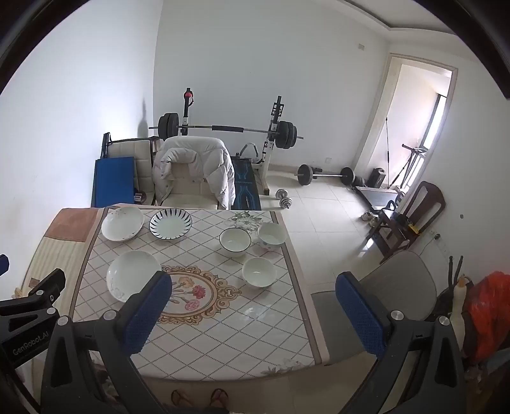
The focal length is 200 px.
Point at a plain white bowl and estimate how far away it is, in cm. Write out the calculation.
Location: (259, 272)
Opposite edges: (242, 272), (276, 272)
Size in the image = 276 − 242 = 34 px
True size ≈ 12.0 cm
Distance = focal length × true size / size in the image = 200 × 12.0 / 34 = 70.6 cm
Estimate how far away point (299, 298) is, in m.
0.603
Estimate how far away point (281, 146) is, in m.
2.036
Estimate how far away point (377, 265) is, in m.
1.671
